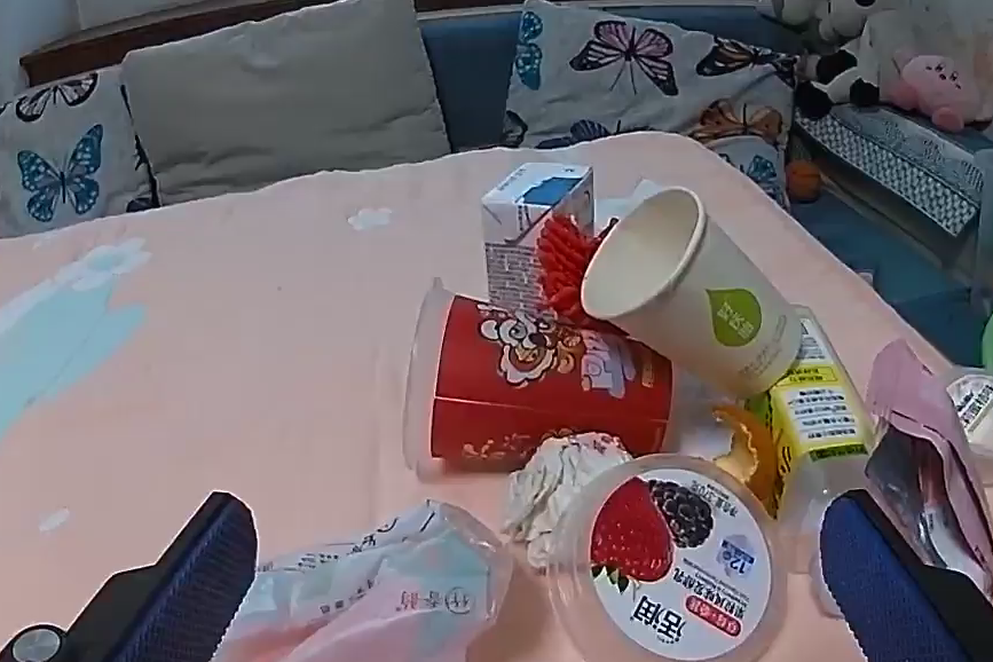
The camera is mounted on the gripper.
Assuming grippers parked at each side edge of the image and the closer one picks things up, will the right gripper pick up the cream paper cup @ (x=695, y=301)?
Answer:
Yes
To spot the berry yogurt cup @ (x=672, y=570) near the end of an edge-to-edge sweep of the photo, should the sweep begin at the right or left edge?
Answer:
Left
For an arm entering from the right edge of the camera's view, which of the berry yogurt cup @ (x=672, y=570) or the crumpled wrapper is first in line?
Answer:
The berry yogurt cup
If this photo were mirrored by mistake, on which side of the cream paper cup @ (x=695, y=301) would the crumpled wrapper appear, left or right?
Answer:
Right
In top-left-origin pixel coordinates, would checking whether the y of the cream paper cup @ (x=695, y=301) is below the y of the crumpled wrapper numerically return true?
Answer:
Yes
